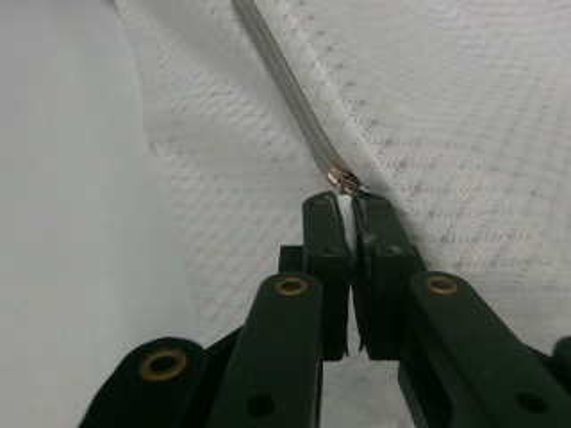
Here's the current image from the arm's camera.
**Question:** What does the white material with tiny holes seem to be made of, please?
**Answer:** Mesh fabric

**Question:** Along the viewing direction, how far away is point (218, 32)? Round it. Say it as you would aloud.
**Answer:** six inches

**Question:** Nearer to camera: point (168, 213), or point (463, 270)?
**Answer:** point (463, 270)

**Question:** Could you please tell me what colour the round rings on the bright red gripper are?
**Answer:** The gripper is actually black rather than red, and its round rings are brass-coloured.

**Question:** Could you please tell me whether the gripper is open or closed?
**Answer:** Nearly closed

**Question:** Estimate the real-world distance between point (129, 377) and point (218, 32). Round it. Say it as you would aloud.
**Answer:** five inches

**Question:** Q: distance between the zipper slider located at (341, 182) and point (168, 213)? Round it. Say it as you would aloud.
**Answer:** three inches

